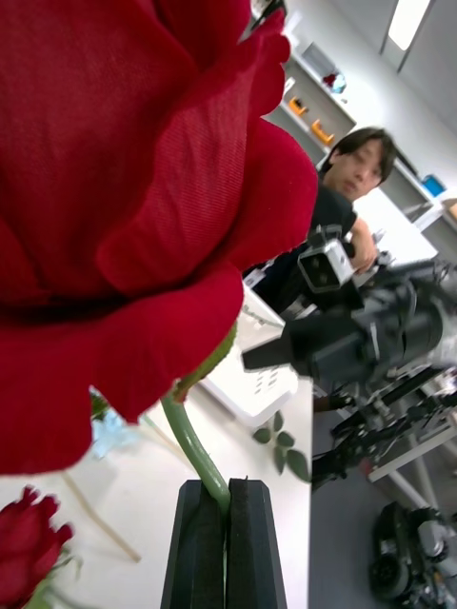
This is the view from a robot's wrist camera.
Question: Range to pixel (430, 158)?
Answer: The camera is 4.35m from pixel (430, 158).

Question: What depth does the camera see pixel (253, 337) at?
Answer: Somewhere near 0.88m.

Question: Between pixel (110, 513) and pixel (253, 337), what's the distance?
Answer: About 0.53m.

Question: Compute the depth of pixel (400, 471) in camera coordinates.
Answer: It's about 2.71m away.

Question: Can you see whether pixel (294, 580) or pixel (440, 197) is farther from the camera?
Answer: Pixel (440, 197), I'd say.

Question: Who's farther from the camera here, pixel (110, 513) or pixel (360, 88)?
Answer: Pixel (360, 88) is farther.

